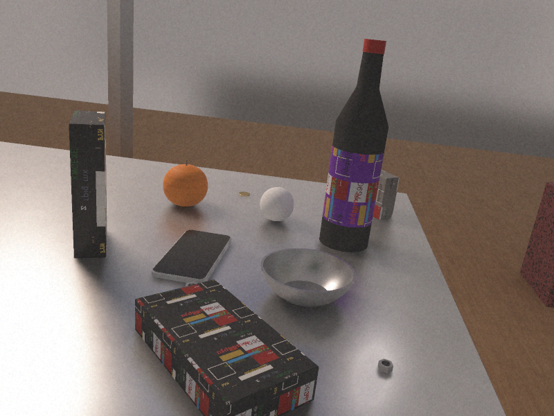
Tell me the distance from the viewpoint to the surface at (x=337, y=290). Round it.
22 in
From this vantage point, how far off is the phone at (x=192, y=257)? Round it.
26 in
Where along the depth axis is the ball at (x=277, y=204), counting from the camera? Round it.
32 in
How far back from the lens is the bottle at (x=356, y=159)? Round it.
28 in
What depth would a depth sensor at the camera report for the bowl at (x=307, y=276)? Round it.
26 in
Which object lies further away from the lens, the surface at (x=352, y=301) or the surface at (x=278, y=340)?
the surface at (x=352, y=301)
